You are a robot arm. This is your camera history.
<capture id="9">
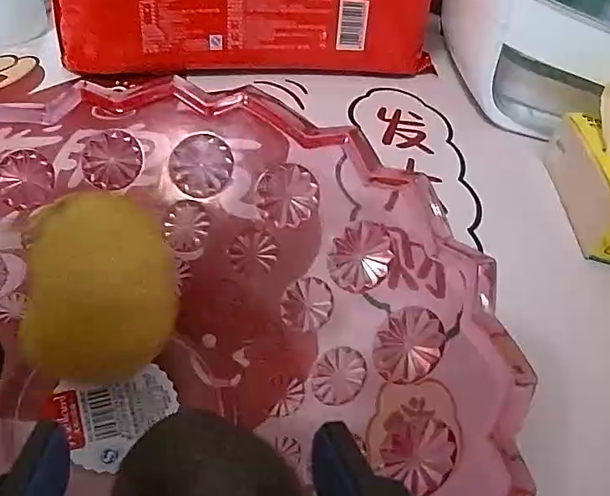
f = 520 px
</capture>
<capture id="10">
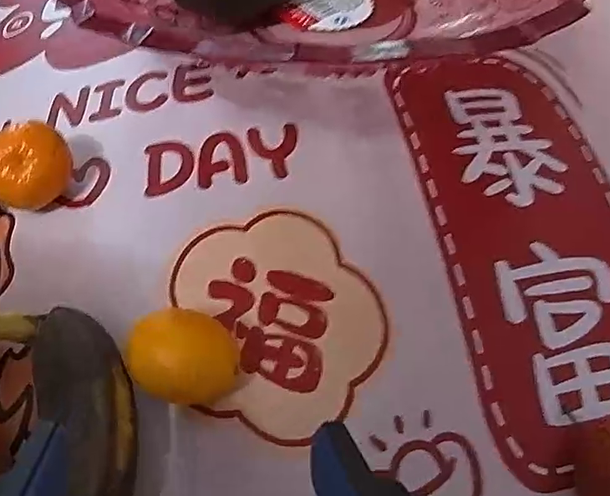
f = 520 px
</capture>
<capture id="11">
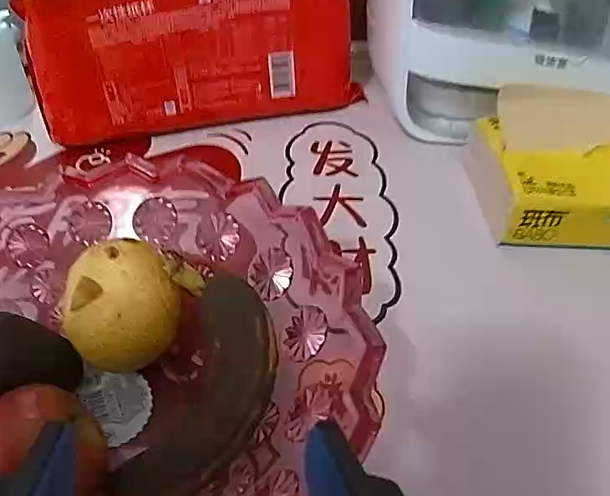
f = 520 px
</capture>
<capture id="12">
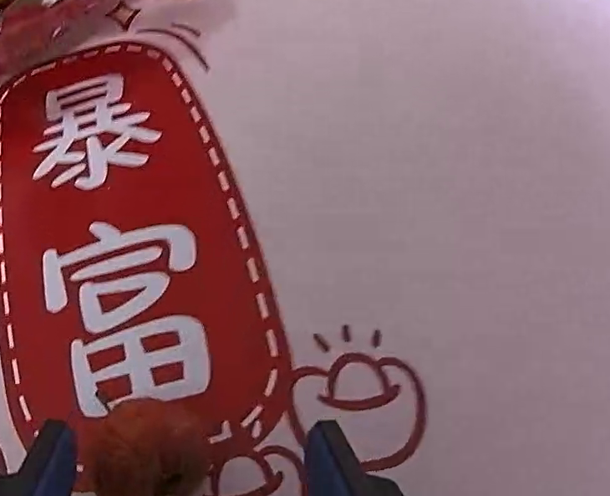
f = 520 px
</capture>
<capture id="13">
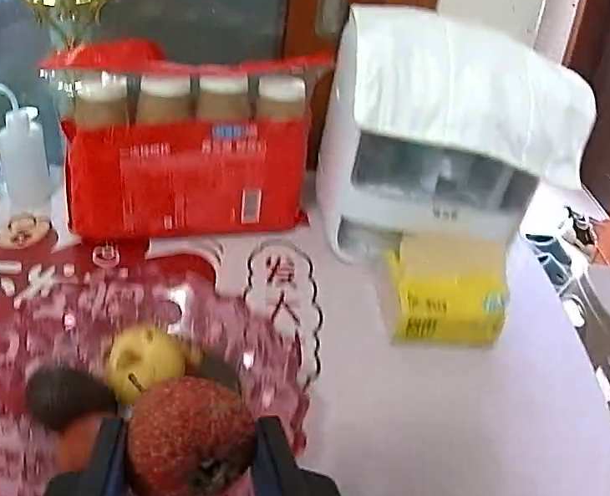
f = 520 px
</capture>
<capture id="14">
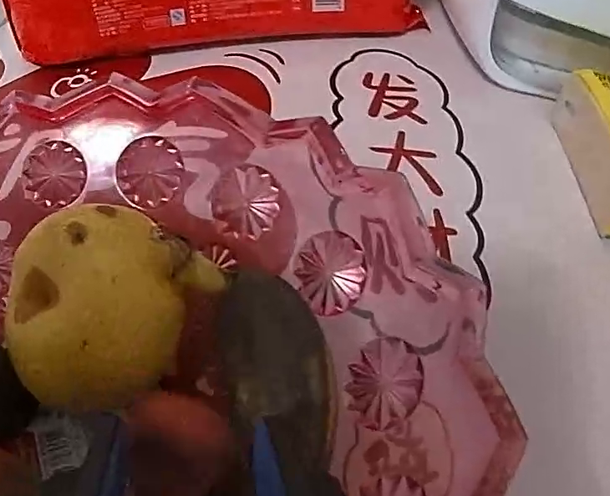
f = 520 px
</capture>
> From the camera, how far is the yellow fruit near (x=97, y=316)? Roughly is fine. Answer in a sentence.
The camera is 140mm from the yellow fruit near (x=97, y=316).
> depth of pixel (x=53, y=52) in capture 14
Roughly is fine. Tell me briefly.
Maybe 301mm.
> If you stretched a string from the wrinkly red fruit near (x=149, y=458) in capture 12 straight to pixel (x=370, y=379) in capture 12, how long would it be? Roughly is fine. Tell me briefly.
roughly 73mm
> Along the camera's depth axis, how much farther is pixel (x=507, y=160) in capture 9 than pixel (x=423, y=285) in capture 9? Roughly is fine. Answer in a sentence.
Pixel (x=507, y=160) in capture 9 sits 162mm further back.
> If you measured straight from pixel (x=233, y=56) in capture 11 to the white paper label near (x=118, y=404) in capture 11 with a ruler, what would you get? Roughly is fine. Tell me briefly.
approx 294mm
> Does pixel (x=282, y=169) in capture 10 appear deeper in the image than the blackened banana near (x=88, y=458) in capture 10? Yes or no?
Yes.
